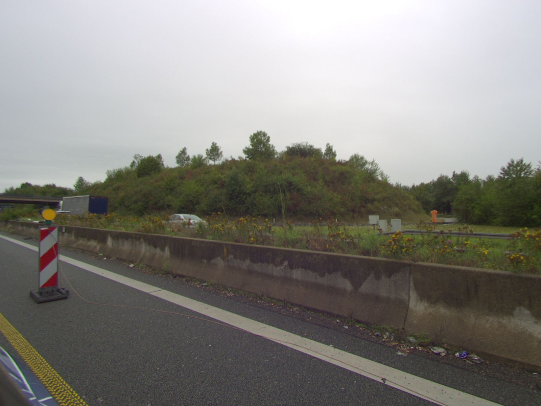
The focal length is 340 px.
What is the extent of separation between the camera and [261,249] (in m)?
5.80

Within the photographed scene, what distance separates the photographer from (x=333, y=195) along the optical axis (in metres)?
59.9

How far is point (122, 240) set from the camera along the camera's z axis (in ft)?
33.5

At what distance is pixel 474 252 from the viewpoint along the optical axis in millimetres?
4835

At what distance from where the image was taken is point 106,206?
1939 inches

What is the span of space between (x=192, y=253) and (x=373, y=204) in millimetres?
60992

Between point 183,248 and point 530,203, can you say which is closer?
point 183,248

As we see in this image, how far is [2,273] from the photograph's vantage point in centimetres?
842

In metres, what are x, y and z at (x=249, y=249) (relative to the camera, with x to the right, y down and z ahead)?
(-0.37, 0.79, 5.96)

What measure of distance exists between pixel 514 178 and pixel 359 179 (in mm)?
27305

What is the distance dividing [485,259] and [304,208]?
52436 millimetres

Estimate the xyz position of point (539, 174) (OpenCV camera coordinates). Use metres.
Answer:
(28.87, -3.02, 34.95)

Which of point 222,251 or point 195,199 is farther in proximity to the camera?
point 195,199

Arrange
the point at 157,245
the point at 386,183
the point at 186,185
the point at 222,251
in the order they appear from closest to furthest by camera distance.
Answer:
the point at 222,251
the point at 157,245
the point at 186,185
the point at 386,183

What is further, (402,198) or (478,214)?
(402,198)

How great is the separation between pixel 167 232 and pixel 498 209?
42893mm

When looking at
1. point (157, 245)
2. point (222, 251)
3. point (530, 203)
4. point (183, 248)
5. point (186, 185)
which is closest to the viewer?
point (222, 251)

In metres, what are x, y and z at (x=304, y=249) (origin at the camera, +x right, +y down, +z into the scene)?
(0.61, 0.81, 5.98)

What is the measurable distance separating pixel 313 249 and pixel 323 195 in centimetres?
5513

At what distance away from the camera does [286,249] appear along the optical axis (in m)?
6.26

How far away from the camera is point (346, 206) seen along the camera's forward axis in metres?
60.1

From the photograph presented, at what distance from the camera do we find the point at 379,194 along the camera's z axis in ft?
220

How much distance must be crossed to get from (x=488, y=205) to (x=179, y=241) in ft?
143
